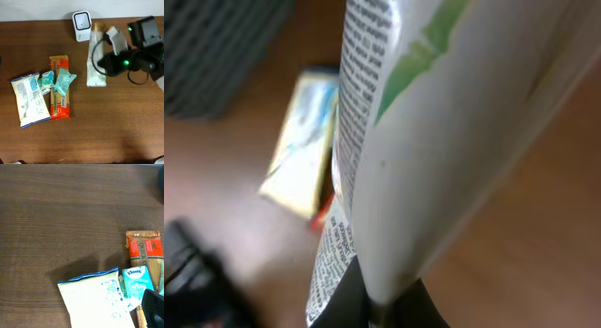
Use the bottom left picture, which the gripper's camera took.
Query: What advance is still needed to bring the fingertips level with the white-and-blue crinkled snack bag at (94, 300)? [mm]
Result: 159 millimetres.
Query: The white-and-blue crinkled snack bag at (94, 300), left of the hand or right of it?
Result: Right.
